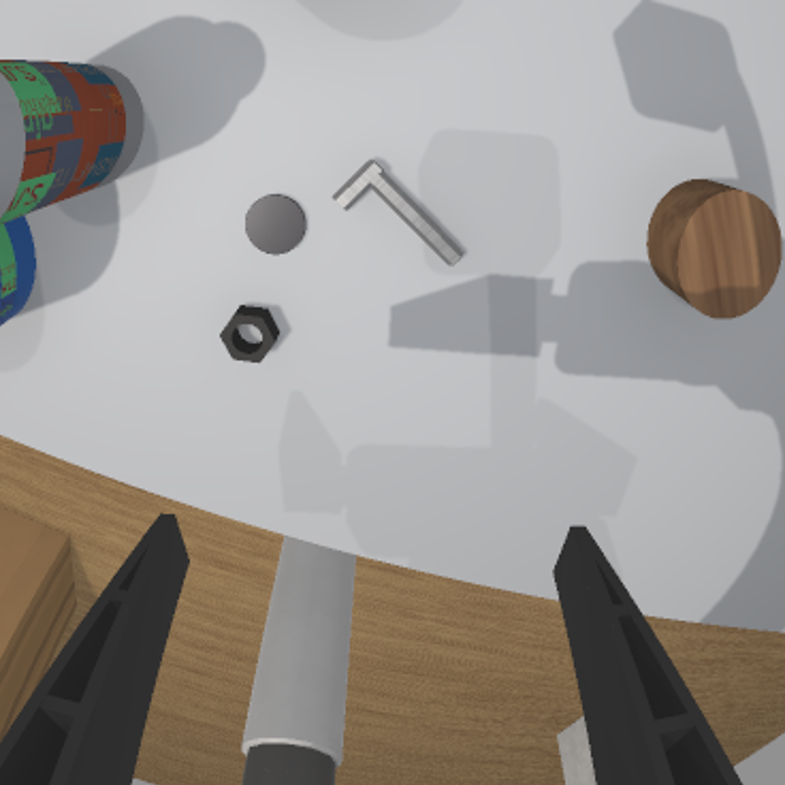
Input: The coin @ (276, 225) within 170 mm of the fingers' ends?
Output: Yes.
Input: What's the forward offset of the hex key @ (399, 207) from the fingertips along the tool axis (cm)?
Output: 10.2 cm.
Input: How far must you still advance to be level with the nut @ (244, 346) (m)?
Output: 0.102 m.
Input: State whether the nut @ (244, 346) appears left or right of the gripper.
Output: Left.
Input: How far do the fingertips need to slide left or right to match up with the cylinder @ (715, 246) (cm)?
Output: Right by 12.0 cm.
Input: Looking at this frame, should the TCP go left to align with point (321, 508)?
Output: Yes.
